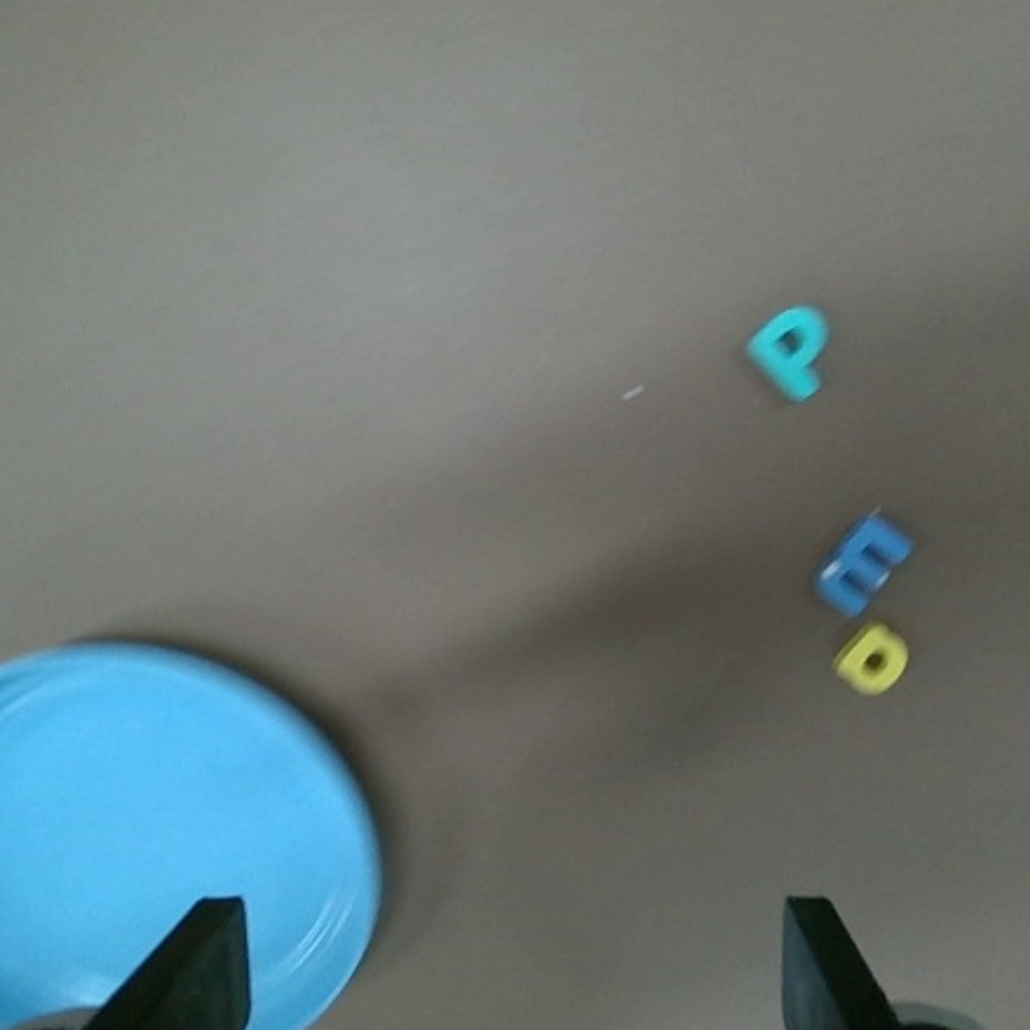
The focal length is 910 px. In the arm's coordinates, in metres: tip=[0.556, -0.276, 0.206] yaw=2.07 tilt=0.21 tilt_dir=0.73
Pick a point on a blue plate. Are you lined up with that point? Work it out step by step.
Blue plate: pixel (95, 787)
Going straight down, the gripper lands at: (521, 576)
Gap right in the image ≈ -0.178 m
Gap up in the image ≈ -0.080 m
Image right, in the arm's axes = (cos(yaw), sin(yaw)) = (cos(2.07), sin(2.07)) = (-0.479, 0.878)
Image up, in the arm's axes = (-sin(yaw), cos(yaw)) = (-0.878, -0.479)
Move = gap right · image right + gap up · image up = -0.178 · (-0.479, 0.878) + (-0.080) · (-0.878, -0.479) = (0.156, -0.118) m
New position = tip + move = (0.556, -0.276) + (0.156, -0.118) = (0.712, -0.394) m
Length of the move = √(0.156² + (-0.118)²) = 0.196 m
Lined up (within 0.02 m)? 0.196 ≥ 0.02, so no
